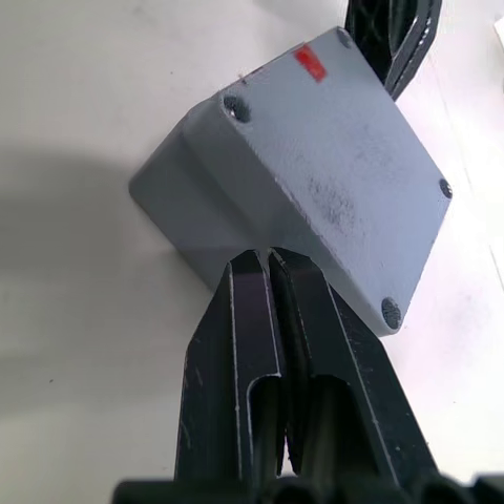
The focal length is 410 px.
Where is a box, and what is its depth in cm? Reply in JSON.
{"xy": [200, 205], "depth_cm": 10.9}
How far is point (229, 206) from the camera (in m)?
0.103
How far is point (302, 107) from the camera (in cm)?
11.0
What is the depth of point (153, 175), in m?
0.113
